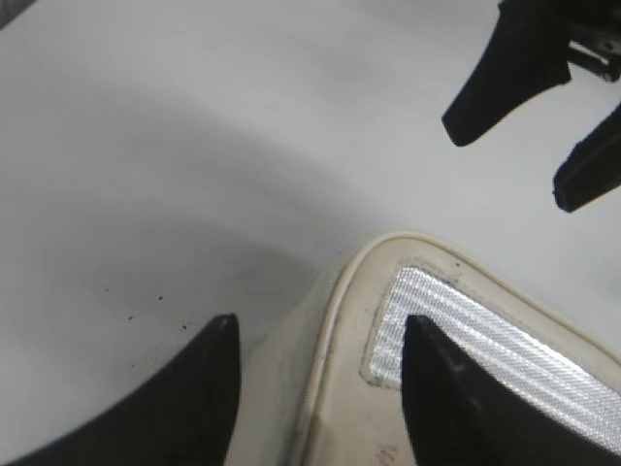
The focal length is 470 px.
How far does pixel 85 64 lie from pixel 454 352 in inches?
10.02

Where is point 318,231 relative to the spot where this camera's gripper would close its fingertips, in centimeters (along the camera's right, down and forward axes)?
(0.1, -2.6, 14.5)

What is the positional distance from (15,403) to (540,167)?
0.33 metres

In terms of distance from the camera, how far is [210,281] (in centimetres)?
24.3

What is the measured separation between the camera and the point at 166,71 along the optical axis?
27.7cm

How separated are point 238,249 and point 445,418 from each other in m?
0.18

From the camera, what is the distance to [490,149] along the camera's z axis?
32.4cm

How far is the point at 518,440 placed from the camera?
6.8 cm

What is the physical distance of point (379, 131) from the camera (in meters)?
0.30

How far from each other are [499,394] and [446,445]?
14 mm

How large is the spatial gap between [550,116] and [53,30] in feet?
1.08

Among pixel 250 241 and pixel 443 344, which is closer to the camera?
pixel 443 344

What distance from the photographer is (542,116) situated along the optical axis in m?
0.35

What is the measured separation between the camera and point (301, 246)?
0.26m

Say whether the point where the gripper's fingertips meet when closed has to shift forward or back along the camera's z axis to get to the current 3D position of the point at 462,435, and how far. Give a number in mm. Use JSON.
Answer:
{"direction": "back", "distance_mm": 42}

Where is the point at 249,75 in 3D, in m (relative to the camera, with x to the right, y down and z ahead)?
(-0.039, -0.088, 0.290)

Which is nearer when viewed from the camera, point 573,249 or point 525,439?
point 525,439

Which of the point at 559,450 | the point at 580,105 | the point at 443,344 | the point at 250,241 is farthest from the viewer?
the point at 580,105

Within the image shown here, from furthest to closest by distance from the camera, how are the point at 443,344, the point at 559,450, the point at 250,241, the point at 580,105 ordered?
the point at 580,105 > the point at 250,241 > the point at 443,344 > the point at 559,450

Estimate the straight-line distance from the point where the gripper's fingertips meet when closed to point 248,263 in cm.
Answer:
13.6

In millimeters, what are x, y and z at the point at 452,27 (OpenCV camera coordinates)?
(102, -141, 352)

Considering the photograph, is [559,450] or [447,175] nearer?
[559,450]

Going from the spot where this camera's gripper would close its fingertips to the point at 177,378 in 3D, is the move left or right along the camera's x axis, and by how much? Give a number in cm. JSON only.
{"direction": "left", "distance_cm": 2.7}

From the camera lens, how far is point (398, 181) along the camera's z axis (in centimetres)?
29.2

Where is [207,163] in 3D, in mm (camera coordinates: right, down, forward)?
(-59, -31, 264)

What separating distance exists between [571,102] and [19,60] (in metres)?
0.37

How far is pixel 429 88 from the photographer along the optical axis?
1.068ft
